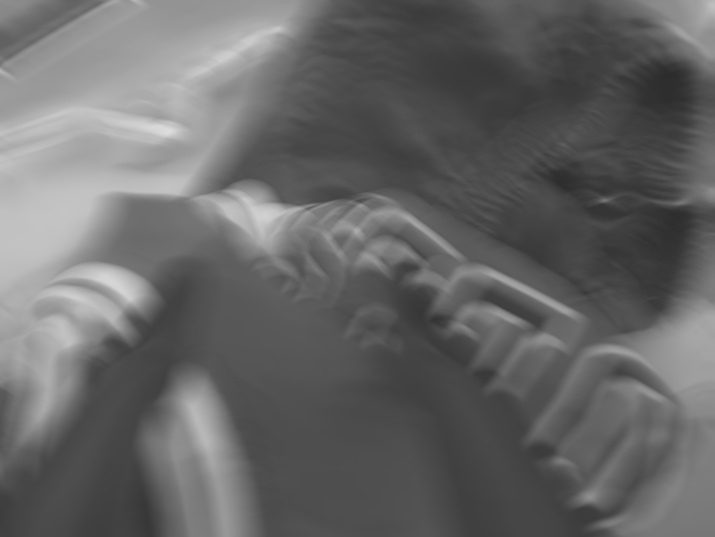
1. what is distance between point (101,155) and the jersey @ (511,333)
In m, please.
0.145 m
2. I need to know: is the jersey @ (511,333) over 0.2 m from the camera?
no
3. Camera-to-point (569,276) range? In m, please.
0.175 m
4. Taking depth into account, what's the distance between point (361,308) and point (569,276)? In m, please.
0.089 m
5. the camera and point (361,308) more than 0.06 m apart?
yes
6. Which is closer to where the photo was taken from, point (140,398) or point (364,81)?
point (140,398)
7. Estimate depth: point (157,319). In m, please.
0.080 m
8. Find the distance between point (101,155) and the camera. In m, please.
0.144 m
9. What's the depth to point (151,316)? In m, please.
0.081 m
